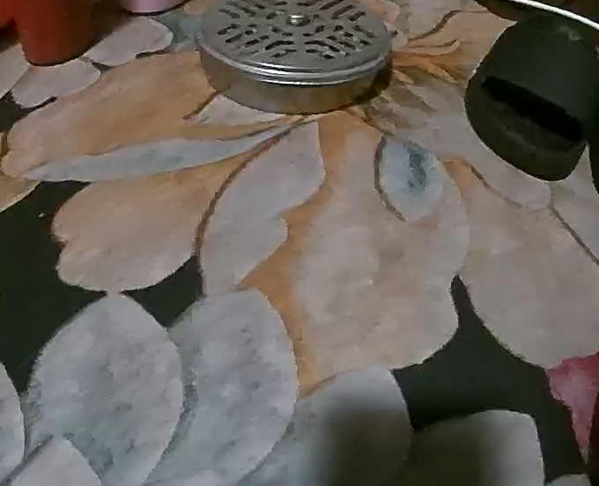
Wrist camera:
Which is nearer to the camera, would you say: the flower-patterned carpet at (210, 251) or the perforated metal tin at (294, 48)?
flower-patterned carpet
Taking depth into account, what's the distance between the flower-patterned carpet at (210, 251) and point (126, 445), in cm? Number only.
11.4
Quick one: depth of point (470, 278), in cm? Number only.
30.5
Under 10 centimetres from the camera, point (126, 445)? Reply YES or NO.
NO
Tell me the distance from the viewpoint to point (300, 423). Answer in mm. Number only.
246
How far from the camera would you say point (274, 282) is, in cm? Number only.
29.0
